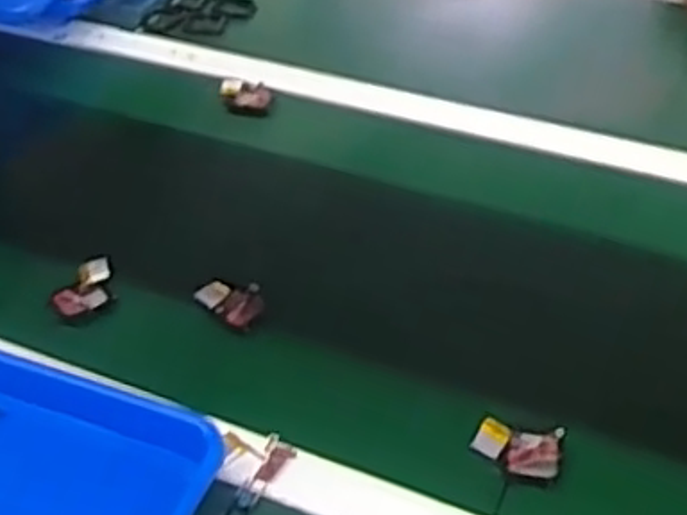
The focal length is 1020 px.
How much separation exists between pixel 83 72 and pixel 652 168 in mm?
668

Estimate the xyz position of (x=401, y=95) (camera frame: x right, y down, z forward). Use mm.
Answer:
(59, -166, 1056)

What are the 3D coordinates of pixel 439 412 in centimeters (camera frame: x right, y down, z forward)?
(6.3, 10.3, 67.9)

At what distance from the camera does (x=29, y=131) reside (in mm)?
1229

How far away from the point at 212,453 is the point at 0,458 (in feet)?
0.47

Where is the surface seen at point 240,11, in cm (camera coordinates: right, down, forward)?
(-11.2, -26.6, 110.1)

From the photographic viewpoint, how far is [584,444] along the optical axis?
2.155 ft

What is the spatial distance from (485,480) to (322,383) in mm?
127

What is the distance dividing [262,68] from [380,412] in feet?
1.53

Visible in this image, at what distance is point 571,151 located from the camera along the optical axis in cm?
103.6

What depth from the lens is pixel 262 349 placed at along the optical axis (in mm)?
728

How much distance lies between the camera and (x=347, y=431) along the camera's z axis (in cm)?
67.6

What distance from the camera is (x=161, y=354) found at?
730mm

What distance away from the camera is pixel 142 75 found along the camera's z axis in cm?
124.7

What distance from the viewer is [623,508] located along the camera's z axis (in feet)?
2.08

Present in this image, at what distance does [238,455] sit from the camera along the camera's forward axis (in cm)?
65.9
